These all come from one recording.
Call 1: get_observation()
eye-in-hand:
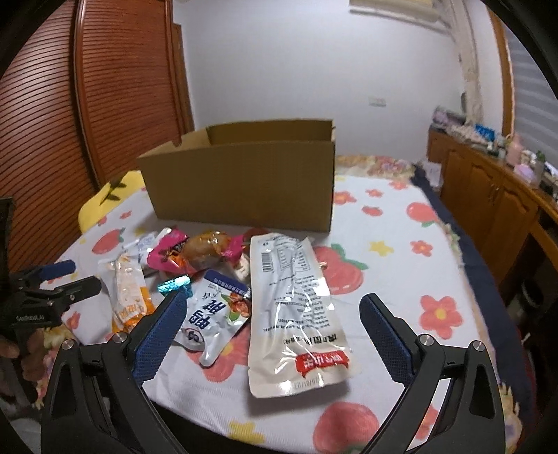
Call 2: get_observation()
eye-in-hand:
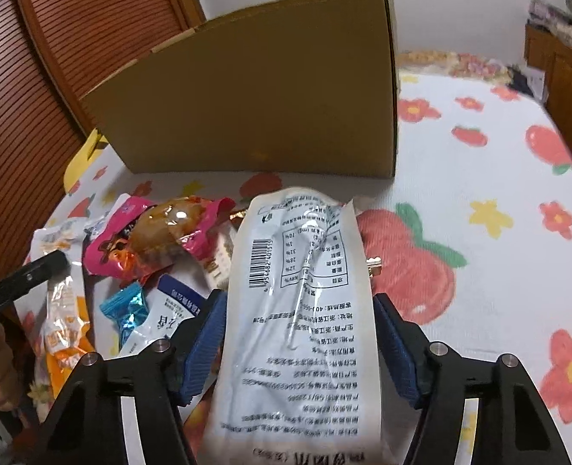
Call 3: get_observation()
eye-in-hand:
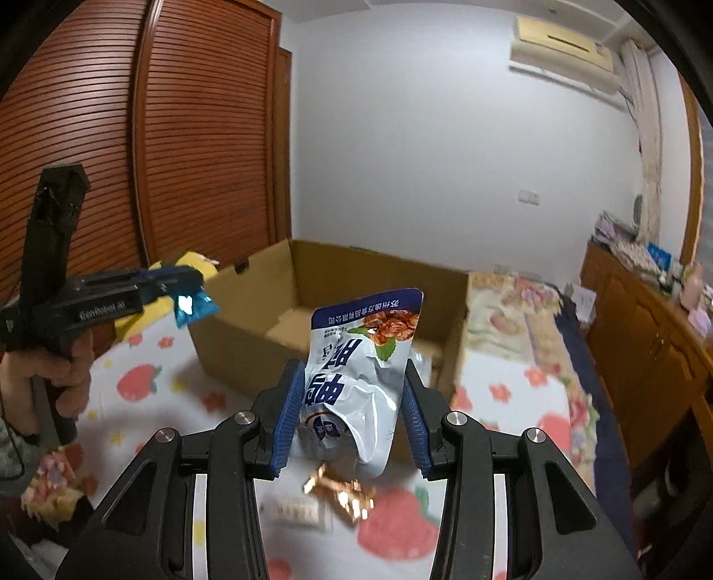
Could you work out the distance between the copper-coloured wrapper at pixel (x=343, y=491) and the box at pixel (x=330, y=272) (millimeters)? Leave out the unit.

331

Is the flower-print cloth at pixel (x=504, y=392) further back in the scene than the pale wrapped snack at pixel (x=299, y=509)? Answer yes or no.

Yes.

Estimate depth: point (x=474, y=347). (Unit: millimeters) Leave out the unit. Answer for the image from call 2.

93

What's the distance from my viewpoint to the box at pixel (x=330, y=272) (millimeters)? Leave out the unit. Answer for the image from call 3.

450

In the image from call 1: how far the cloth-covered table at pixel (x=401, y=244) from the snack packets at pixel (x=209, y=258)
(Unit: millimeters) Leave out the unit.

241

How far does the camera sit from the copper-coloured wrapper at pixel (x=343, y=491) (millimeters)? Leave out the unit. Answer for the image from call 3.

194

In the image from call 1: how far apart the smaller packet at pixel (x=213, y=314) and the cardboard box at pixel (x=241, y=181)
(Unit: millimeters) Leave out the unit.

166

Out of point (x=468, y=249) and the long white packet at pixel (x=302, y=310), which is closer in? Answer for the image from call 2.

long white packet at pixel (x=302, y=310)

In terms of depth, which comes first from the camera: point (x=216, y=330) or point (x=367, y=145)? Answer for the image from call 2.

point (x=216, y=330)

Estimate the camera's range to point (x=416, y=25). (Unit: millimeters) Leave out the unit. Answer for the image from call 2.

1260

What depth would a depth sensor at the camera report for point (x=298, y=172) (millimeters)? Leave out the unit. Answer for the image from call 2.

197

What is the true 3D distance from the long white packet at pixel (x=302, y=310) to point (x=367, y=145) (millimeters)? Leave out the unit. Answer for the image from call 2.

112

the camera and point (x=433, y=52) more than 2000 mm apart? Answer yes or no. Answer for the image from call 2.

No.

